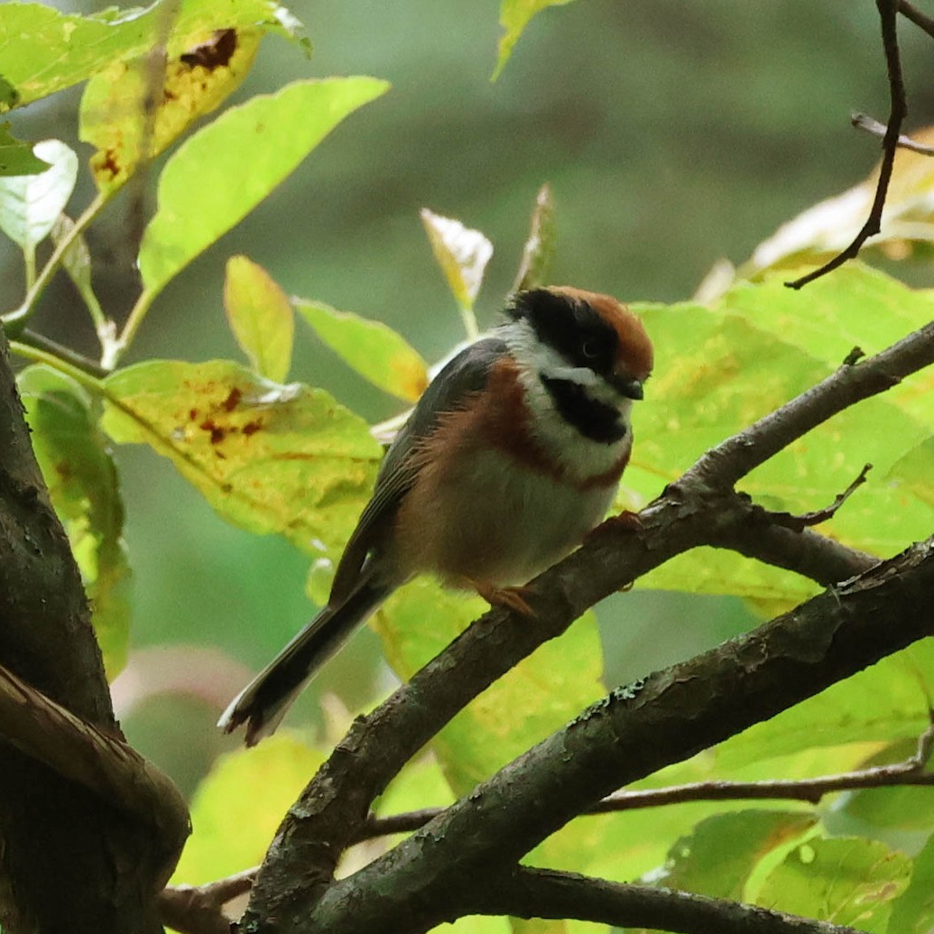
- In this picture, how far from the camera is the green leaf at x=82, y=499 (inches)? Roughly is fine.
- around 12 inches
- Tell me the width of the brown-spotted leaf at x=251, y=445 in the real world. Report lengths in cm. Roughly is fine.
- around 2 centimetres
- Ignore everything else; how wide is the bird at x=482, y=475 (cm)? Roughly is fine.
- around 4 centimetres
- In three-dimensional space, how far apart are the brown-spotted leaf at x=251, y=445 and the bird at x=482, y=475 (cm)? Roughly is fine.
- around 5 centimetres
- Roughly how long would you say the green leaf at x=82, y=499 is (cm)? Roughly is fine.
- around 5 centimetres
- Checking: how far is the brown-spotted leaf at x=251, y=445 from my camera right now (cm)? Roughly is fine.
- around 29 centimetres
